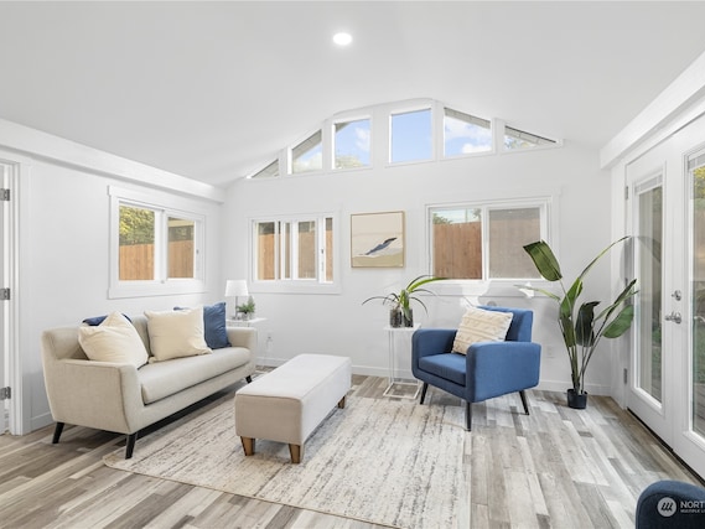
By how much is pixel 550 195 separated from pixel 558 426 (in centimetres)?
218

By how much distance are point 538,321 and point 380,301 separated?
167cm

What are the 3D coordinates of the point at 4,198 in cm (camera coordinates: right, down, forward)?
(-264, -50, 286)

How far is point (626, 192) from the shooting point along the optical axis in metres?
3.31

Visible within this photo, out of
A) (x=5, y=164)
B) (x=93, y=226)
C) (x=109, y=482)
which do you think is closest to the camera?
(x=109, y=482)

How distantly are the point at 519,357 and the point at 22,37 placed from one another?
397 cm

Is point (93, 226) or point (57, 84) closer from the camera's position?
point (57, 84)

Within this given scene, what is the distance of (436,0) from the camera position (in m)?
2.30

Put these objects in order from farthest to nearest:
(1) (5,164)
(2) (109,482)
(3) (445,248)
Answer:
(3) (445,248) > (1) (5,164) > (2) (109,482)

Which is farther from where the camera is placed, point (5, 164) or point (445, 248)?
point (445, 248)

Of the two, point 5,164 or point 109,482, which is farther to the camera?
point 5,164

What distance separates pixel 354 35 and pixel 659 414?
353 centimetres

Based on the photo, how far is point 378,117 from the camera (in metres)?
4.43

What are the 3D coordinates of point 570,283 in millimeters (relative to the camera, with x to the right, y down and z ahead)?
(2168, 184, 3731)

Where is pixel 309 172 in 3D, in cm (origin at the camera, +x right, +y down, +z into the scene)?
(-55, -116, 473)

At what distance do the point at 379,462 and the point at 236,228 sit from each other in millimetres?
3669

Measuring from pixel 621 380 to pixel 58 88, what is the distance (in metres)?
5.04

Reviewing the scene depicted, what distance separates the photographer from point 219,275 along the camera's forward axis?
16.9ft

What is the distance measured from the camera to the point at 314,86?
139 inches

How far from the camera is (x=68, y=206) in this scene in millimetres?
3254

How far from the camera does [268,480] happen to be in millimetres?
2232

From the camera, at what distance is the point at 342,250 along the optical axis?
456 centimetres

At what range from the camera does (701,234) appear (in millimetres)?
2239
